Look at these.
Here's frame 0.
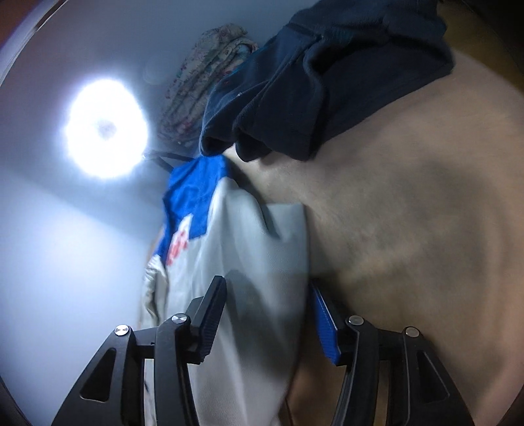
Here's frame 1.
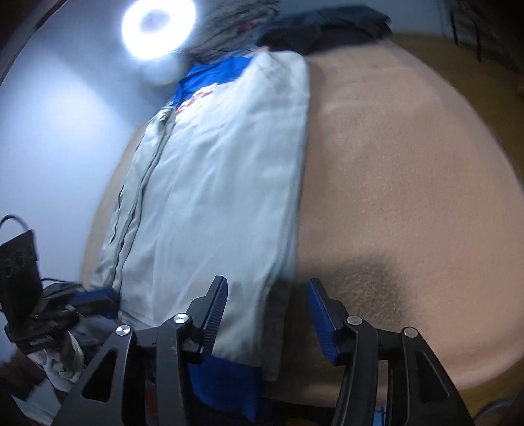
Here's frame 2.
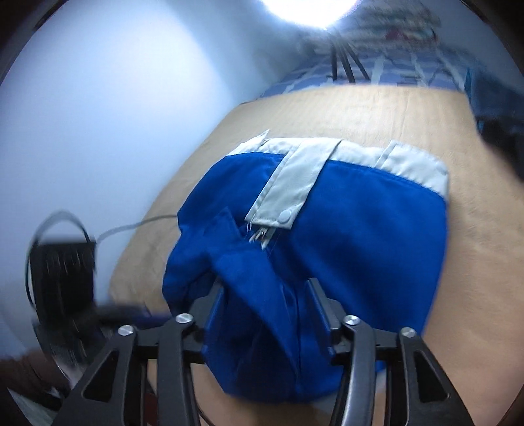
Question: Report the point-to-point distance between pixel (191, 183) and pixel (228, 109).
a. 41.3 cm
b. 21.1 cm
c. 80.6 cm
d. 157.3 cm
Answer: a. 41.3 cm

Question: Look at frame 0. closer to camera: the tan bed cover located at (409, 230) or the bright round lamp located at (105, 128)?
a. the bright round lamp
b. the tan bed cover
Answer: b. the tan bed cover

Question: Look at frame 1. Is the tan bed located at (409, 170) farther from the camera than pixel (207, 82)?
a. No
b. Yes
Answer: a. No

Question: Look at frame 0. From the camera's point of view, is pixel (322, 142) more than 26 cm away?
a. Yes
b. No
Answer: b. No

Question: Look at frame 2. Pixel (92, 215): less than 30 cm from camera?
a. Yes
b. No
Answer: b. No

